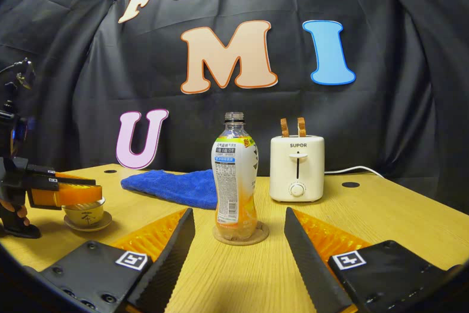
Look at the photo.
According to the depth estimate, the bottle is 230 mm from the camera.
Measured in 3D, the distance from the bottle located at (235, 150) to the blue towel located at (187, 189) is 279 mm.
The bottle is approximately 54 mm in width.
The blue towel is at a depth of 438 mm.
